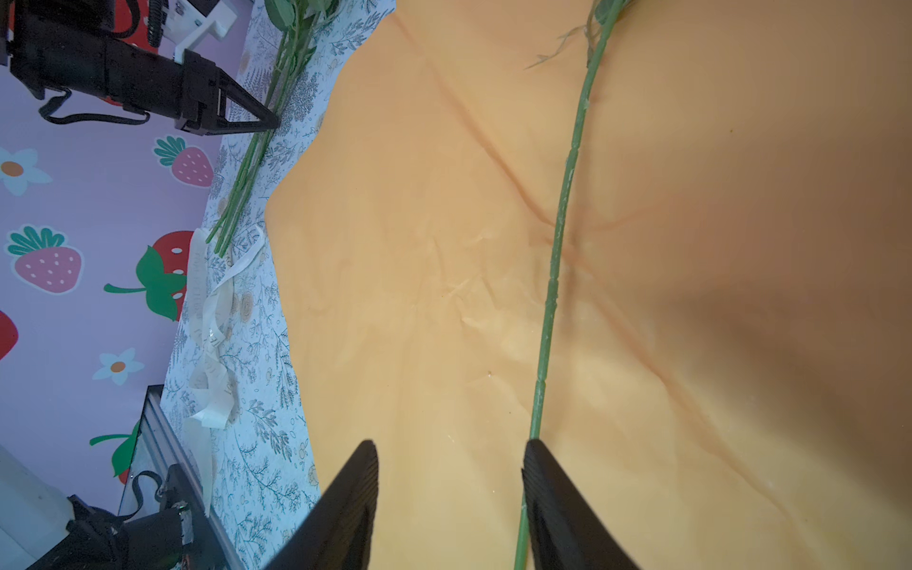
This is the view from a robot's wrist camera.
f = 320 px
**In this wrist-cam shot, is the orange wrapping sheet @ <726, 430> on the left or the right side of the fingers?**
right

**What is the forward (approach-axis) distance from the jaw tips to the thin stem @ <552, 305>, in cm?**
9.1

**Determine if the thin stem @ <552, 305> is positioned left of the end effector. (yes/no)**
no

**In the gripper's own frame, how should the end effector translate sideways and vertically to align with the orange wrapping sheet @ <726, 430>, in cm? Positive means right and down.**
[11.9, 2.8]

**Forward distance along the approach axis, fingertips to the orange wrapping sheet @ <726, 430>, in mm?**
31

